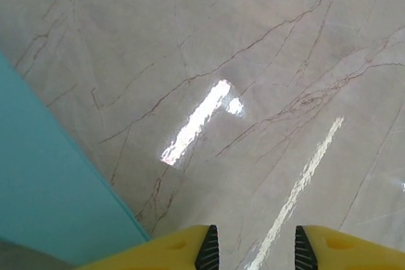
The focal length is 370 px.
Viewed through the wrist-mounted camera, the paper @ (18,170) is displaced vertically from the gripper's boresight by 1.2in up.
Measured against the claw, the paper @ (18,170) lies left.
